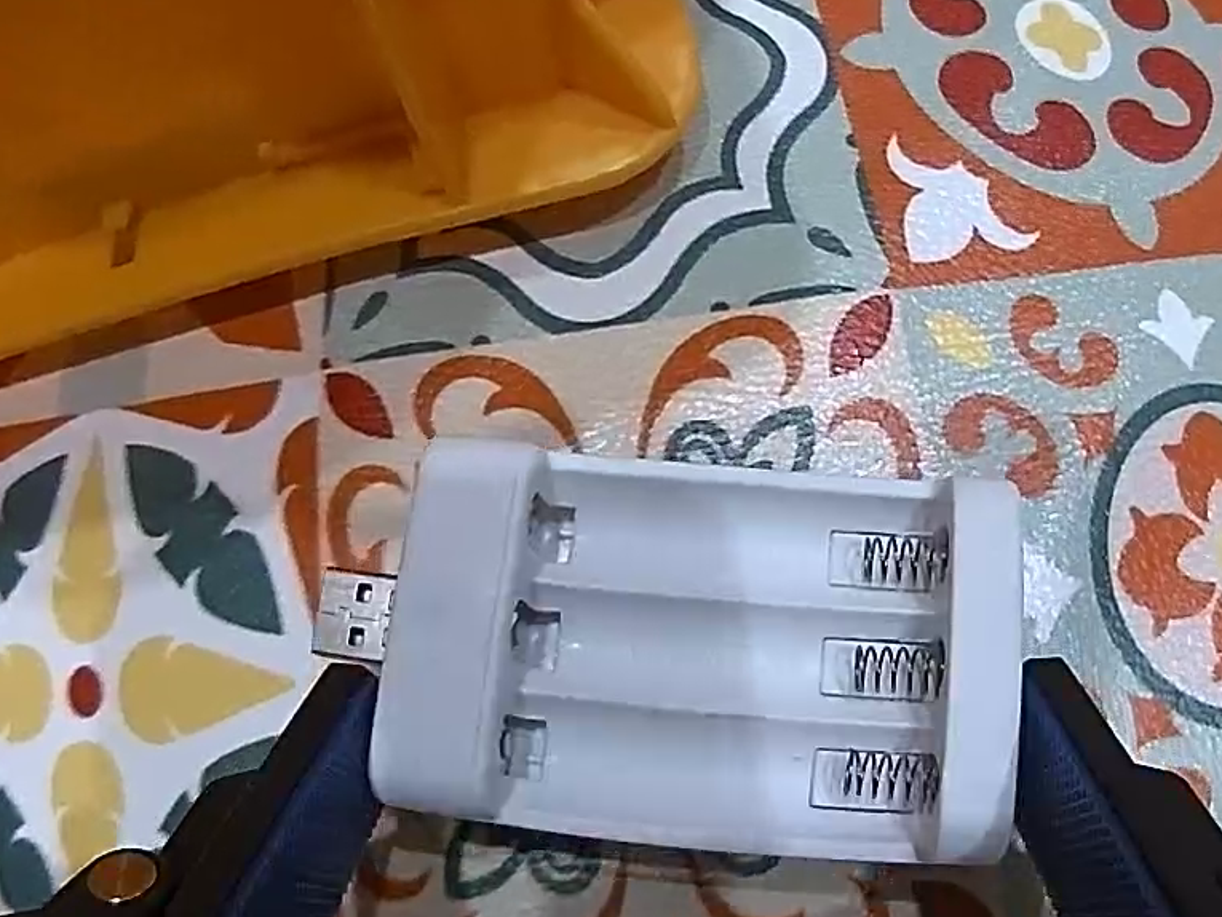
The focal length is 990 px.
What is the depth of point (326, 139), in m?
0.144
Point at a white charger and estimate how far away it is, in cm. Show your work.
Location: (687, 655)
Edges: (669, 847), (700, 465)
Span in pixels = √((700 − 669)² + (847 − 465)²) = 383 px
True span ≈ 4.7 cm
Distance = focal length × true span ÷ span in pixels = 990 × 4.7 ÷ 383 = 12.1 cm
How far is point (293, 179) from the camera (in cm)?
14.6
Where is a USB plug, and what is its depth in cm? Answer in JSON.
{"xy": [358, 612], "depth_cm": 12.9}
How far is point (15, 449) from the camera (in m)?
0.151
